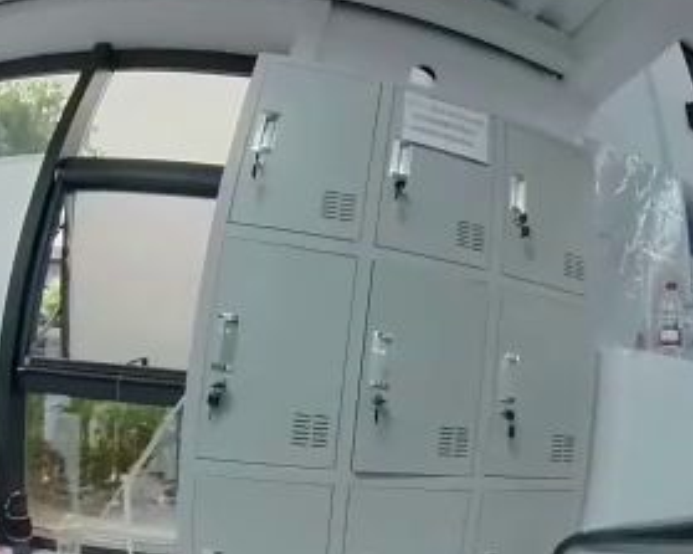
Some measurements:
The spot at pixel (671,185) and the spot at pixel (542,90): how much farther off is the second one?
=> 1.9 feet
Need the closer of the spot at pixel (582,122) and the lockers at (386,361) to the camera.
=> The lockers at (386,361)
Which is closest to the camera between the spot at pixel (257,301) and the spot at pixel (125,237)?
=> The spot at pixel (257,301)
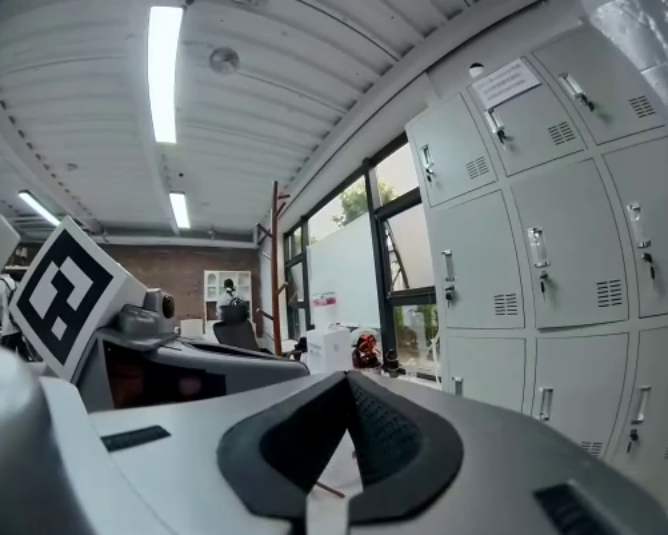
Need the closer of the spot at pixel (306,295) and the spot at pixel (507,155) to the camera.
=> The spot at pixel (507,155)
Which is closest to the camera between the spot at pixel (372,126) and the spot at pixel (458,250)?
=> The spot at pixel (458,250)
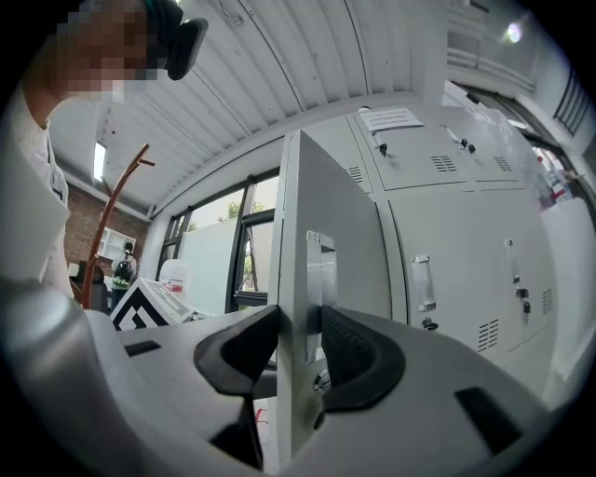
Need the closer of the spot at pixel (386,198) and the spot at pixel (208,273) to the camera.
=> The spot at pixel (386,198)
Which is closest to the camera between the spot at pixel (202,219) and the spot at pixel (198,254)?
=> The spot at pixel (198,254)
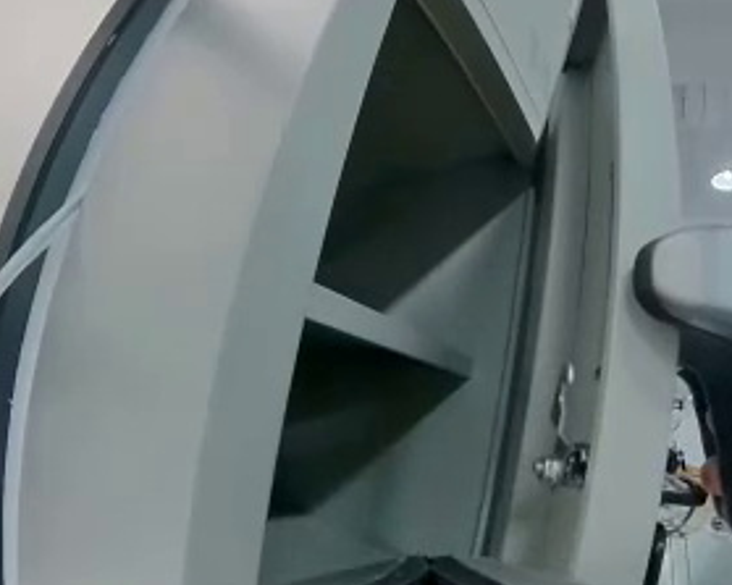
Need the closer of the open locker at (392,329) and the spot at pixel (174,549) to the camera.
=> The spot at pixel (174,549)
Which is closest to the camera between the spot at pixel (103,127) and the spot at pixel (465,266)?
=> The spot at pixel (465,266)
